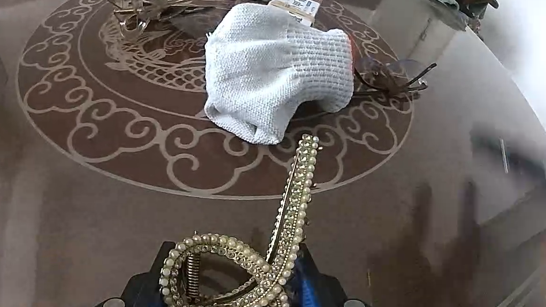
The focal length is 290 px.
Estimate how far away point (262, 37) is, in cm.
15.3
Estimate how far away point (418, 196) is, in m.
0.167
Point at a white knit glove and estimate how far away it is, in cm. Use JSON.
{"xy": [268, 63], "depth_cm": 14.5}
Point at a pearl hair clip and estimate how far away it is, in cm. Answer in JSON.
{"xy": [271, 272], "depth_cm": 9.6}
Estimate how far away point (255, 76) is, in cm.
14.6
